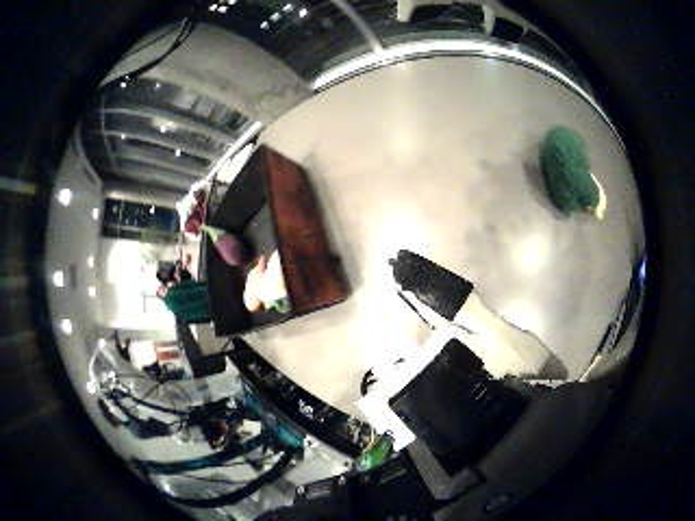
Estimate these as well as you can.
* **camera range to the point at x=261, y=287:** 36.2 centimeters
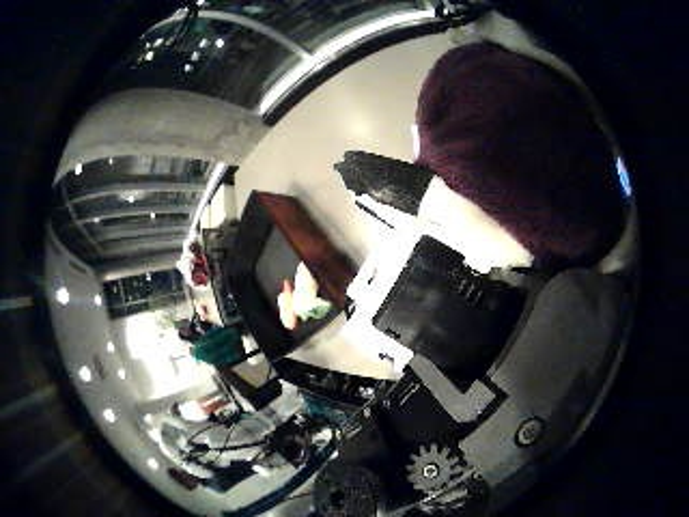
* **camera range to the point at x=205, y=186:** 227.5 centimeters
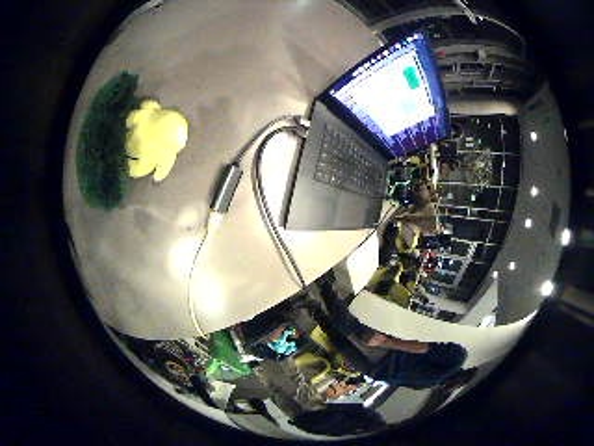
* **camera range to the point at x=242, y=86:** 16.4 centimeters
